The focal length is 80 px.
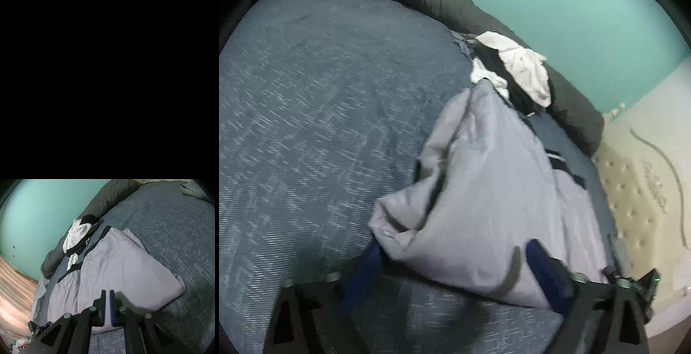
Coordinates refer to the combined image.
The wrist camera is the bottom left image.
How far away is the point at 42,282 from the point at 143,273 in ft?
4.837

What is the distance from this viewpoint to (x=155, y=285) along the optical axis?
0.099 m

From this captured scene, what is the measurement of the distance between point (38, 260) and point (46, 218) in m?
0.816

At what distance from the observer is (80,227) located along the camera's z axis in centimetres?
50.8

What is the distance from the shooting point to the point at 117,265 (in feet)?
0.556

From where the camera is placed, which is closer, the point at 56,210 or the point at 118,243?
the point at 118,243

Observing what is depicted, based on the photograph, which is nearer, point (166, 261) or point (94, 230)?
point (166, 261)

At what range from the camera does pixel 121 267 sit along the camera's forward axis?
15.8cm

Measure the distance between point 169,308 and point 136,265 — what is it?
93 mm

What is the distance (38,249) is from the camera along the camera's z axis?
1010 mm

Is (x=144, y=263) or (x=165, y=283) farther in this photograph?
(x=144, y=263)

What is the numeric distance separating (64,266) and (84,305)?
0.611m

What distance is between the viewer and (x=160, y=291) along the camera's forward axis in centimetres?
9.1

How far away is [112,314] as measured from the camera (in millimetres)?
77

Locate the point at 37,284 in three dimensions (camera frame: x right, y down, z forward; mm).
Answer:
(-1689, 308, 1429)

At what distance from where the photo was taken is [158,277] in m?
0.098

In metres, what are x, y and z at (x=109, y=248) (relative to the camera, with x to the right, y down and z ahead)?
(0.004, -0.063, 0.221)

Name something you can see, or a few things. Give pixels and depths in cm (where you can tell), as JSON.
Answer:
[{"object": "folded grey cloth", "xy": [190, 188]}, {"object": "garment", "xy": [120, 266], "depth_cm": 16.0}, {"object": "rolled dark grey duvet", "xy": [107, 196]}, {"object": "black waistband", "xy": [72, 269]}]
